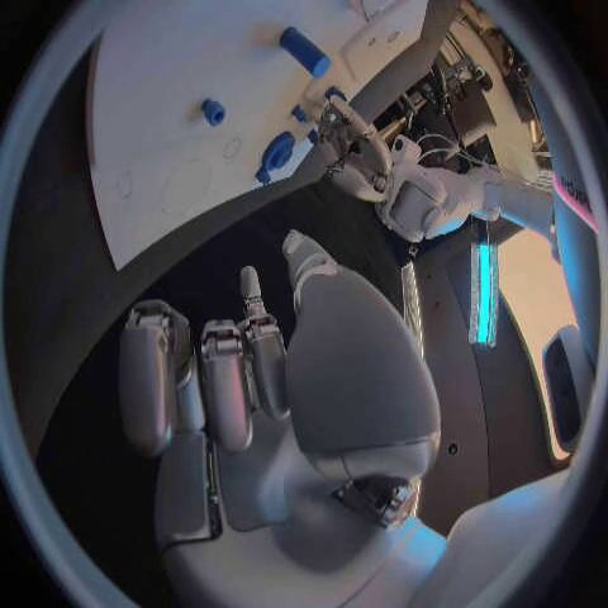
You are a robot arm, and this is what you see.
camera depth of pixel (151, 238): 14.3 cm.
Euclidean pixel (151, 238)–pixel (238, 188): 14.6 cm.
estimated depth of pixel (165, 231): 15.8 cm.
nearest to cam (pixel (183, 194)|pixel (190, 245)): Pixel (183, 194).
true distance pixel (212, 139) to pixel (190, 245): 18.0 cm.
pixel (238, 188) depth: 23.6 cm.
pixel (212, 139) z distance from camera: 12.0 cm.
